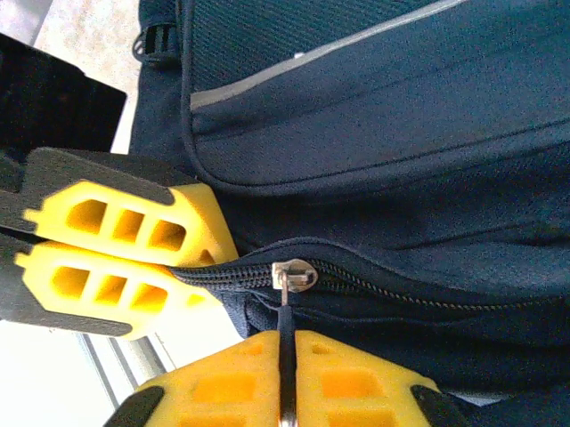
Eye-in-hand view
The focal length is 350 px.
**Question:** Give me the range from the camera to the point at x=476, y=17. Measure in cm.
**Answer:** Around 10.7cm.

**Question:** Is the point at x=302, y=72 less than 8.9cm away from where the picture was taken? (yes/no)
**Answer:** No.

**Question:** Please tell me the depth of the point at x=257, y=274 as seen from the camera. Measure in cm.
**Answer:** Around 10.5cm.

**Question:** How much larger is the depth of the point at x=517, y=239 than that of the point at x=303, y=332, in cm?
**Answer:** Around 2.5cm.

